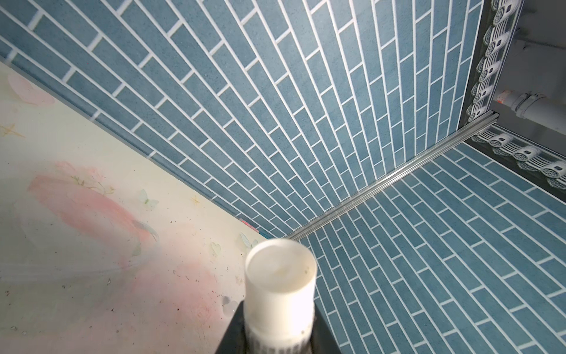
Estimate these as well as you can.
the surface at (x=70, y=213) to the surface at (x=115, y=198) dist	2.8 inches
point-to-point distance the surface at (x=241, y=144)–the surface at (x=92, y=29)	13.2 inches
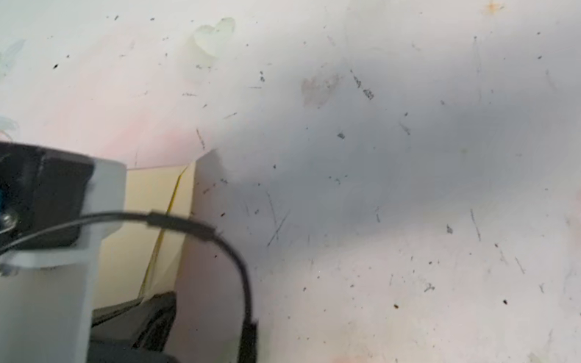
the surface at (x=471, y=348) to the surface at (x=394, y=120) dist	5.3 inches
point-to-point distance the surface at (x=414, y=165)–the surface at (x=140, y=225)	7.2 inches
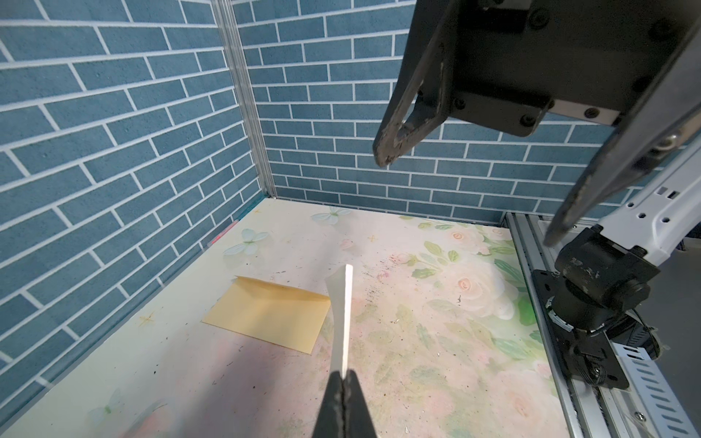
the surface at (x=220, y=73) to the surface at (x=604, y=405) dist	36.8 inches
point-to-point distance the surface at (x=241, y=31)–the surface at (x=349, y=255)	23.3 inches
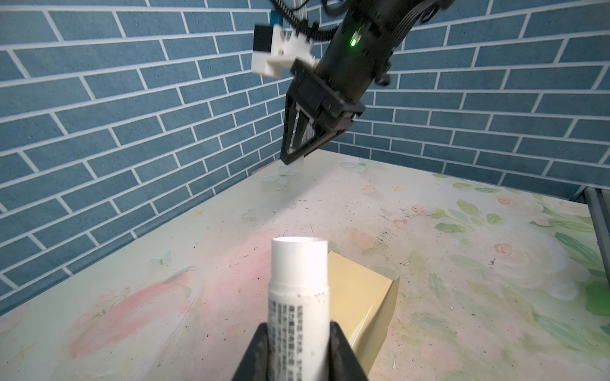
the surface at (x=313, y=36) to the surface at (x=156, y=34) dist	15.0 inches
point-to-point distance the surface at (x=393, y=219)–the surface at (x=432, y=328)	8.1 inches
